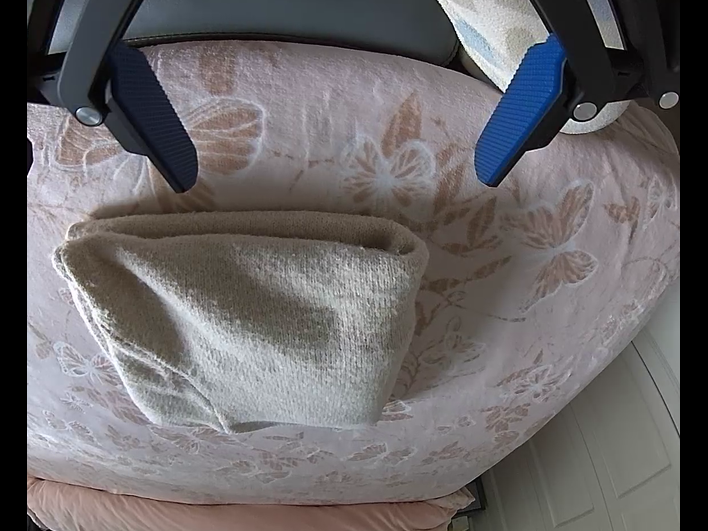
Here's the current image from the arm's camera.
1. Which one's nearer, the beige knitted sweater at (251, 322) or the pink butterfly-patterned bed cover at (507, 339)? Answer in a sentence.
Comparing the beige knitted sweater at (251, 322) with the pink butterfly-patterned bed cover at (507, 339), the nearer to the camera is the beige knitted sweater.
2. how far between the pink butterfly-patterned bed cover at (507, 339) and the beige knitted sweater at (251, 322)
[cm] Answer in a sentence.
Going straight from the pink butterfly-patterned bed cover at (507, 339) to the beige knitted sweater at (251, 322) covers 27.5 centimetres.
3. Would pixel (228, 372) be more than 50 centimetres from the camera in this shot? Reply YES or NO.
NO
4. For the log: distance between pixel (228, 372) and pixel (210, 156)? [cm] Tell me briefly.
Between pixel (228, 372) and pixel (210, 156), the distance is 15.1 centimetres.
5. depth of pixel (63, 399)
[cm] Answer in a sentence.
From the viewpoint of this photo, pixel (63, 399) is 38.3 centimetres away.
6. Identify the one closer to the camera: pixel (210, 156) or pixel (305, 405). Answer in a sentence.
Of pixel (210, 156) and pixel (305, 405), the one in front from the camera's view is pixel (210, 156).
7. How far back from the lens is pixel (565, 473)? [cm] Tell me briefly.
The range from the camera to pixel (565, 473) is 102.7 centimetres.
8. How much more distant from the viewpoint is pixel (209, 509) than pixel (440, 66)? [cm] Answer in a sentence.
The additional distance from the camera to pixel (209, 509), beyond pixel (440, 66), is 58.2 centimetres.
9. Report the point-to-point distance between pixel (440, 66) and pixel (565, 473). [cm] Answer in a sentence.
Pixel (565, 473) lies at a distance from pixel (440, 66) of about 148.0 centimetres.
